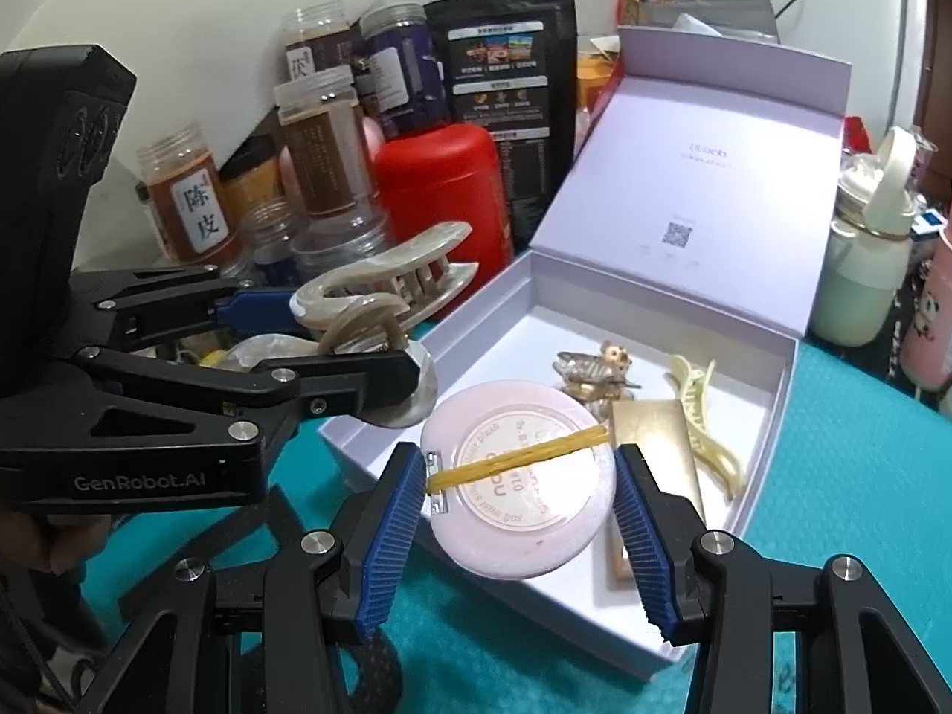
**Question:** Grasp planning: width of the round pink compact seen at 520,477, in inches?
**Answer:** 1.8 in

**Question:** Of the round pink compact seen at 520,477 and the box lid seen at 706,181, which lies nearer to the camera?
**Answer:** The round pink compact

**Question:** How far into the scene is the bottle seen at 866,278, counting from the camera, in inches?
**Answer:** 11.2 in

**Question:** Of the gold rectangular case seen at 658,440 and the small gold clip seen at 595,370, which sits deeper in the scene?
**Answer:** The small gold clip

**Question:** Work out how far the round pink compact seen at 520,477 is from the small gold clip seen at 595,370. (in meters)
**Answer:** 0.194 m

